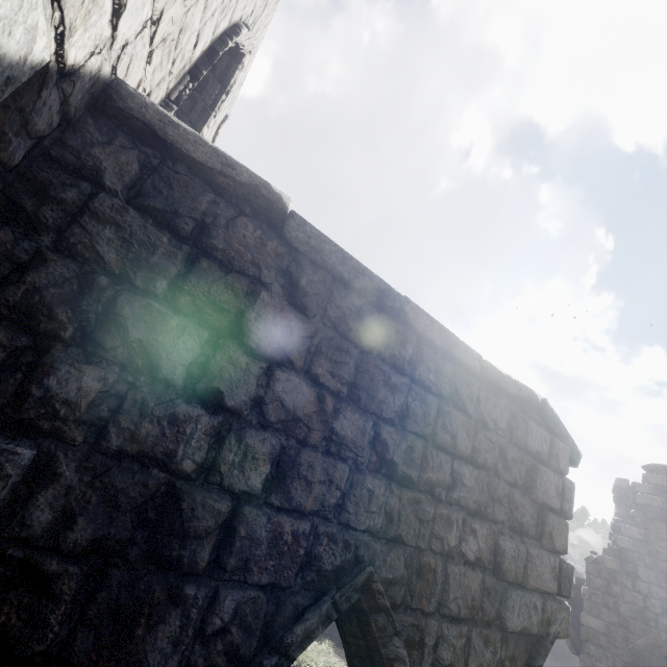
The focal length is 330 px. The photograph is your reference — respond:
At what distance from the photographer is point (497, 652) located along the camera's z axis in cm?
302

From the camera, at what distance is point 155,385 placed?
5.97 ft

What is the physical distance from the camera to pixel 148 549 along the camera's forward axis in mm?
1691

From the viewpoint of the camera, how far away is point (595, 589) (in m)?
12.4

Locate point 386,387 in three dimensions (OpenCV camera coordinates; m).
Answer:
(0.43, 0.44, 2.75)

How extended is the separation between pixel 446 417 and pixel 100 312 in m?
2.80

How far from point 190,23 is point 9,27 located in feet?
6.23

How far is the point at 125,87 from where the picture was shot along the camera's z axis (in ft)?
6.35

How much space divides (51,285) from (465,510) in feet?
11.5

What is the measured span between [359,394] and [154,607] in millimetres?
1684

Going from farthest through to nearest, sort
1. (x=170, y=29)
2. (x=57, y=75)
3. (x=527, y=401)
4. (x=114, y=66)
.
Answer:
(x=527, y=401) → (x=170, y=29) → (x=114, y=66) → (x=57, y=75)

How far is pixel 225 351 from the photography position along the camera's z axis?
206 centimetres

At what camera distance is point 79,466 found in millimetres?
1591

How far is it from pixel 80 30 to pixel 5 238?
38.4 inches

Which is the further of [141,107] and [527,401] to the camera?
[527,401]

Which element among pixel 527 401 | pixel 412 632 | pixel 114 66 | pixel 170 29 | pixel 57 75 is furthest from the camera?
pixel 527 401

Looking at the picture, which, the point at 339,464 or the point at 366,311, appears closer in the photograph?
the point at 339,464

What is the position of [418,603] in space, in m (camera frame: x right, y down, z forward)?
(0.66, 2.11, 2.60)

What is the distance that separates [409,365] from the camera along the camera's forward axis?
2939 mm

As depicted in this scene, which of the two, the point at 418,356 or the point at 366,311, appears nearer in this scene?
the point at 366,311

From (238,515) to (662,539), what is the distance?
1687cm

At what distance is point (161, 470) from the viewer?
69.8 inches

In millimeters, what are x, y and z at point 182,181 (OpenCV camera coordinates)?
(-935, -941, 2070)
